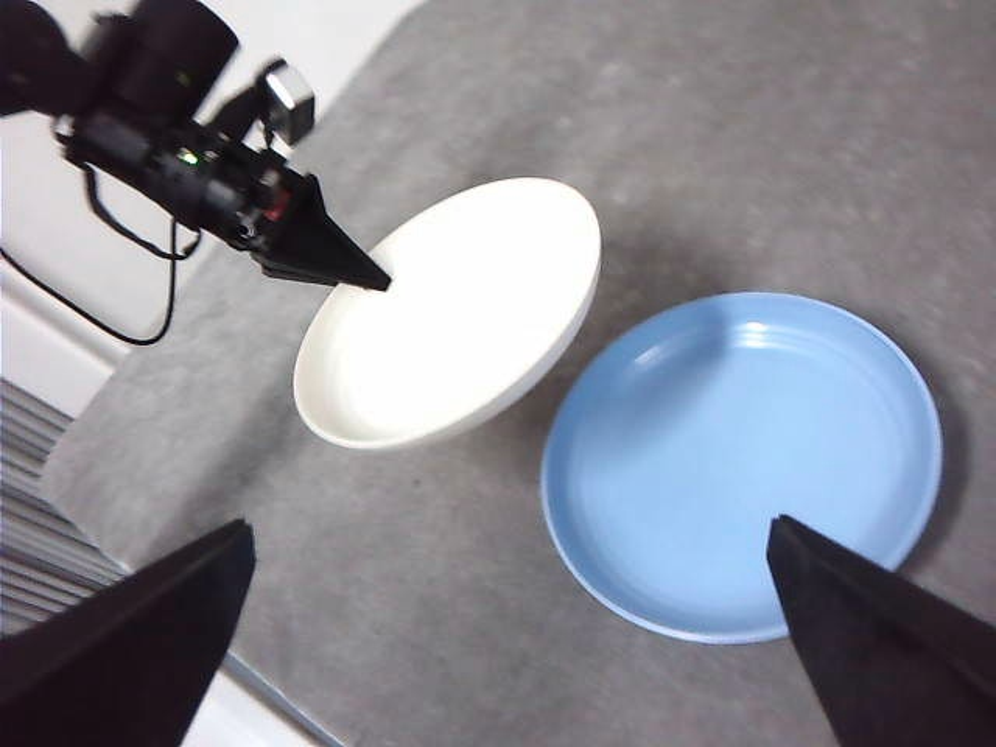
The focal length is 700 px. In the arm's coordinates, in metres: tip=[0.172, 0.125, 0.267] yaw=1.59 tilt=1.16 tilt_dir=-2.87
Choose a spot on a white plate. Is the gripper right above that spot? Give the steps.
White plate: at (453, 313)
Going straight down, the gripper lands: below the image
Offset right in the image ≈ -0.124 m
Offset up in the image ≈ 0.252 m
Image right, in the arm's axes = (cos(yaw), sin(yaw)) = (cos(1.59), sin(1.59)) = (-0.019, 1.000)
Image up, in the arm's axes = (-sin(yaw), cos(yaw)) = (-1.000, -0.019)
Move = offset right × image right + offset up × image up = -0.124 × (-0.019, 1.000) + 0.252 × (-1.000, -0.019) = (-0.250, -0.129) m
Target = tip + move = (0.172, 0.125) + (-0.250, -0.129) = (-0.078, -0.004) m
Distance to move = √((-0.250)² + (-0.129)²) = 0.281 m
Lined up (within 0.02 m)? 0.281 ≥ 0.02, so no
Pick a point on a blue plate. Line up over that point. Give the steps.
Blue plate: at (746, 459)
Going straight down, the gripper lands: below the image
Offset right in the image ≈ 0.010 m
Offset up in the image ≈ 0.154 m
Image right, in the arm's axes = (cos(yaw), sin(yaw)) = (cos(1.59), sin(1.59)) = (-0.019, 1.000)
Image up, in the arm's axes = (-sin(yaw), cos(yaw)) = (-1.000, -0.019)
Move = offset right × image right + offset up × image up = 0.010 × (-0.019, 1.000) + 0.154 × (-1.000, -0.019) = (-0.154, 0.007) m
Target = tip + move = (0.172, 0.125) + (-0.154, 0.007) = (0.018, 0.132) m
Distance to move = √((-0.154)² + 0.007²) = 0.154 m
Already lined up (within 0.02 m)? 0.154 ≥ 0.02, so no
